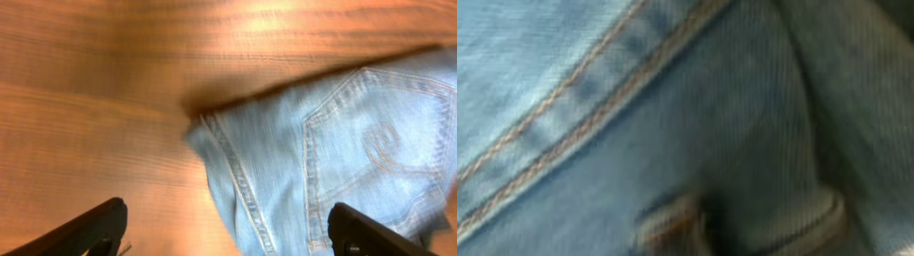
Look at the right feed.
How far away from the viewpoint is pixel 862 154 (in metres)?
0.108

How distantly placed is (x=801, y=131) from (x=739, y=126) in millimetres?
12

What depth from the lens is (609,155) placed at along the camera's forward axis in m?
0.117

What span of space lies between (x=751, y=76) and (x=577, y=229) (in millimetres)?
52

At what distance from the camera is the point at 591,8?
112mm

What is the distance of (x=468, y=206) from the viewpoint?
13.0 centimetres

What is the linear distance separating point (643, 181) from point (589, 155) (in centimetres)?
1.3

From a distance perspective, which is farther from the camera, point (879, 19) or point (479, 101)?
point (479, 101)

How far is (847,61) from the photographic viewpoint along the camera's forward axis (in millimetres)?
104

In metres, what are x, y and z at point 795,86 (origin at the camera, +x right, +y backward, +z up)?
(0.021, -0.107, 0.008)

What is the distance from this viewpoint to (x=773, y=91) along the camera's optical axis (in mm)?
108

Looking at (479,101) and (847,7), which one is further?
(479,101)

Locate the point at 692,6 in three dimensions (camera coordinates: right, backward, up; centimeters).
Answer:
(0.1, -10.7, 2.3)

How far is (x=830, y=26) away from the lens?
0.339 feet

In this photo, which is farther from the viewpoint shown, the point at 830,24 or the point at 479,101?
the point at 479,101

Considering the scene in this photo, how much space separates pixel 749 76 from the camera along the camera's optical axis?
0.108m

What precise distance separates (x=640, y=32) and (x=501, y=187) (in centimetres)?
5.0

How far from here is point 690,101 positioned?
0.111m

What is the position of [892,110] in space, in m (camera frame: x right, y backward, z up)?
(0.038, -0.104, 0.003)

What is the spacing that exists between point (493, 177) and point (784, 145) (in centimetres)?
6.8
